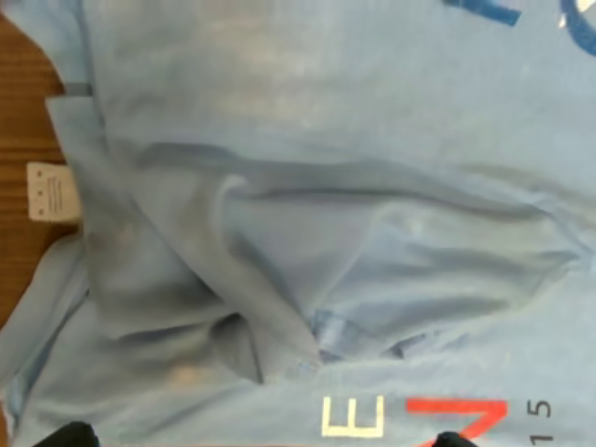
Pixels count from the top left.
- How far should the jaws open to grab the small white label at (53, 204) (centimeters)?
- My estimate is 2.2 centimeters.
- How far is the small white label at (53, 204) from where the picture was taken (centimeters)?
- The depth is 22.4 centimeters.
